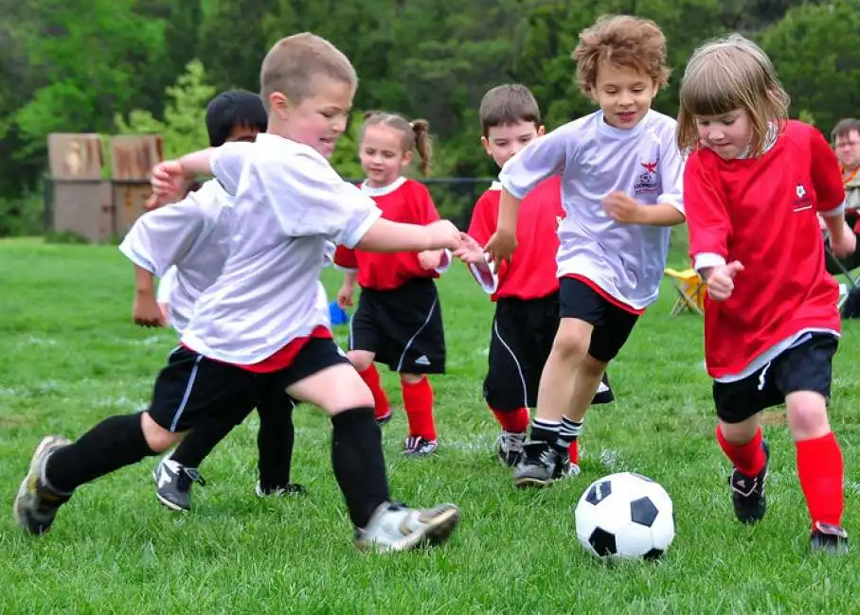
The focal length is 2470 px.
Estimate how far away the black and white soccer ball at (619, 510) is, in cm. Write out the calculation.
Edges: (574, 515), (673, 515)
Real span ≈ 30.7 cm
Span in the image = 673 − 574 = 99 px
Depth = focal length × real span / span in the image = 2470 × 30.7 / 99 = 765.9 cm
